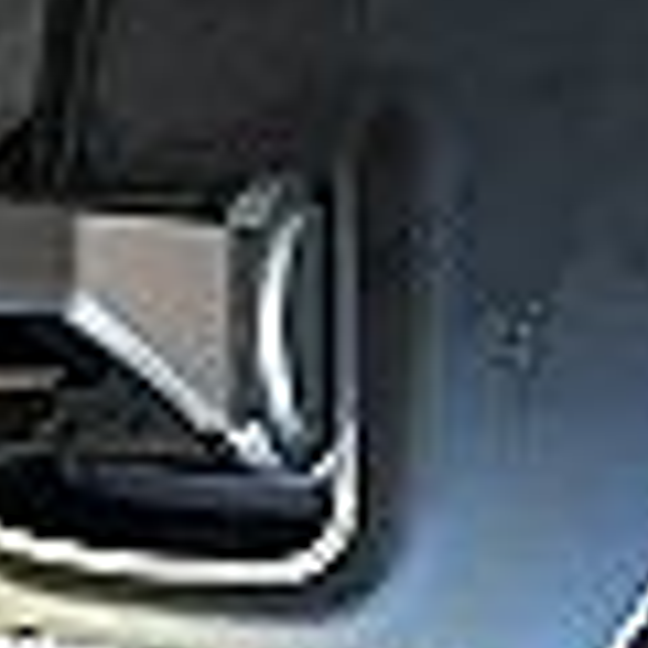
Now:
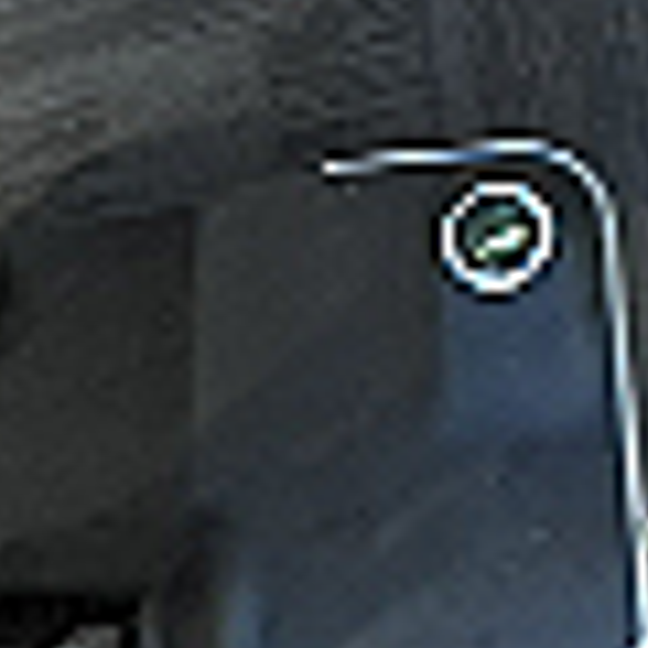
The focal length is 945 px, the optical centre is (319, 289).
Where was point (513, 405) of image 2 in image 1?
out of view
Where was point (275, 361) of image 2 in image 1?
out of view
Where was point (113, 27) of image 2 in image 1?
out of view
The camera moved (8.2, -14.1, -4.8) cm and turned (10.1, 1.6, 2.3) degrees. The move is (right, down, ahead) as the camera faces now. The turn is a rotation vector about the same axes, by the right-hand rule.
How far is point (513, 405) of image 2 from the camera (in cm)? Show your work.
Same point in image 1: out of view, so can't triangulate
Depth by eye ~ 46.7 cm
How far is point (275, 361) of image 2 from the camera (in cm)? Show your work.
Same point in image 1: out of view, so can't triangulate
Depth by eye ~ 51.8 cm
